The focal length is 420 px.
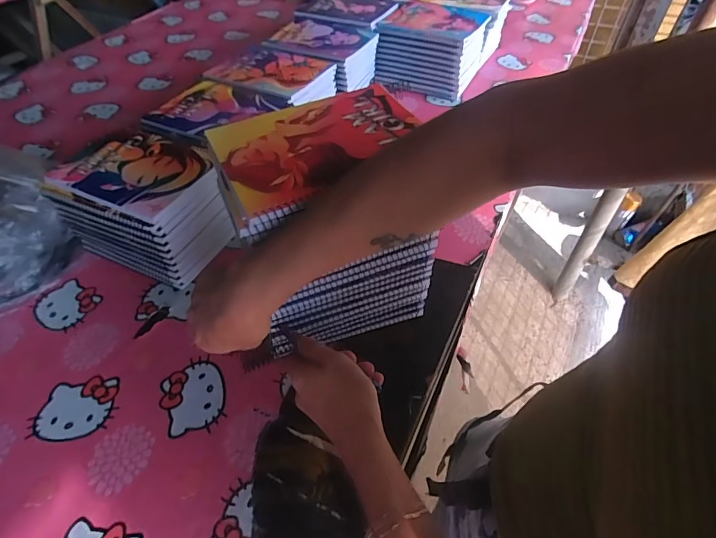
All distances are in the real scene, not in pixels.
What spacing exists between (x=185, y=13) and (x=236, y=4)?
0.17 m

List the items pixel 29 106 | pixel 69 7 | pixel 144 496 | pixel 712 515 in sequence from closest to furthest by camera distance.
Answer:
pixel 712 515 → pixel 144 496 → pixel 29 106 → pixel 69 7

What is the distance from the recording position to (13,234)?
0.54 m

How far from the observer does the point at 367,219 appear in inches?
11.48

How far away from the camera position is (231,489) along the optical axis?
42.3 cm

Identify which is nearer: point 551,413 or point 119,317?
point 551,413

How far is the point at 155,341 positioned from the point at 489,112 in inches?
18.79

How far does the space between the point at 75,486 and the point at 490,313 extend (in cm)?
145.6

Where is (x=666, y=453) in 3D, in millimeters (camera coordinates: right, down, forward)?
(129, 77, 176)

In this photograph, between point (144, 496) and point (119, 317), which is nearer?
point (144, 496)

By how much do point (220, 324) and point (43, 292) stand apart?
0.42m

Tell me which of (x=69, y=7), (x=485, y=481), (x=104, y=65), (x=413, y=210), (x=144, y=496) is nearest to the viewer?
(x=413, y=210)

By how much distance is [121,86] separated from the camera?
3.219 ft

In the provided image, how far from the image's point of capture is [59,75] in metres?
1.04

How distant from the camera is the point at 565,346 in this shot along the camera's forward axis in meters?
1.53

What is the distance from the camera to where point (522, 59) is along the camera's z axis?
1097 mm

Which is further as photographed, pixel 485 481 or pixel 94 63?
pixel 94 63

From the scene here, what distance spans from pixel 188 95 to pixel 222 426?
1.812ft

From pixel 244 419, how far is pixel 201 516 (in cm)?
9.9

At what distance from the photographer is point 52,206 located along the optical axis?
59.3 centimetres

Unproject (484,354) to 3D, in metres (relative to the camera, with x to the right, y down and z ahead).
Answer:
(0.458, 0.310, 1.516)

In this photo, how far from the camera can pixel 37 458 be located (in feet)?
1.47

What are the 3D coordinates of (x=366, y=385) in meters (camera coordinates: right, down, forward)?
(0.007, 0.102, 0.368)
